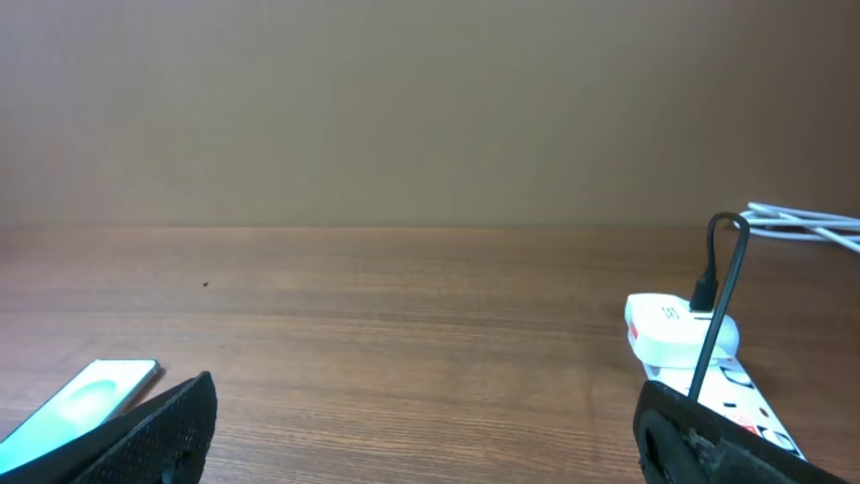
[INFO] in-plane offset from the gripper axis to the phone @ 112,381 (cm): 27.2 left, 19.4 down
